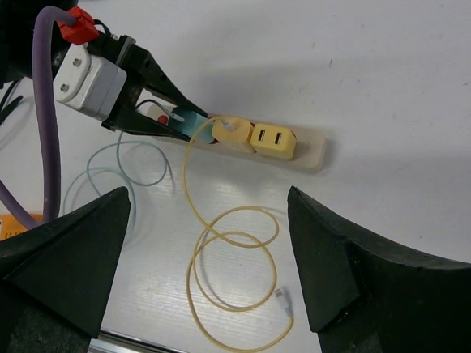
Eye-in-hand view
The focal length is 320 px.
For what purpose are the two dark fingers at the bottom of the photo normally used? Gripping and holding objects.
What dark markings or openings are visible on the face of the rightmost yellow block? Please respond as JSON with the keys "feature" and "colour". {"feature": "small slots", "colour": "dark"}
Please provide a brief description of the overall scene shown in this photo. A robotic device in black and white reaches in from the upper left towards a pale strip bearing yellow blocks on a light-coloured surface. Thin yellow and pale blue cables lie in loose loops nearby, and a thicker purple cable hangs at the left. Two dark gripper fingers are visible in the foreground.
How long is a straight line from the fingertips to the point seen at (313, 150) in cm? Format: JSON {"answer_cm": 24}
